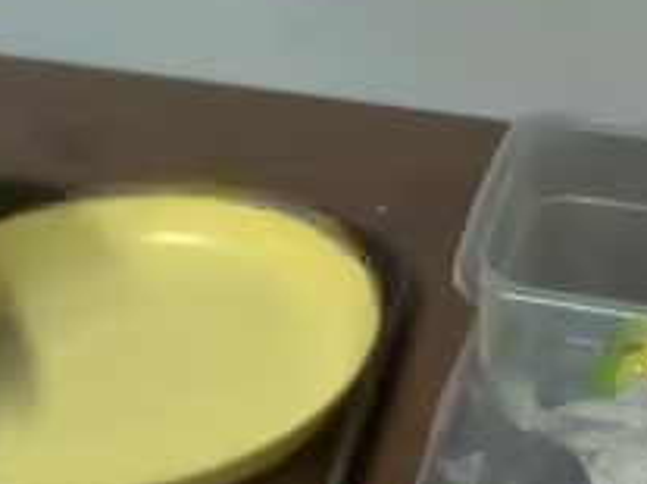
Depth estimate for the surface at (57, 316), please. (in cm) It's about 43.1 cm away.
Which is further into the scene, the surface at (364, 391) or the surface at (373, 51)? The surface at (373, 51) is the farther one.
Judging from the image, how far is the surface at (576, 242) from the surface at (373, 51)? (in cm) ~28.8 cm
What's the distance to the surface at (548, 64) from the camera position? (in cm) I'd estimate 58.3 cm.
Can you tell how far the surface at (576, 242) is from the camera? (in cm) Looks like 36.0 cm.
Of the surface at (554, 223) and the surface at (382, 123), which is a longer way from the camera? Farther: the surface at (382, 123)
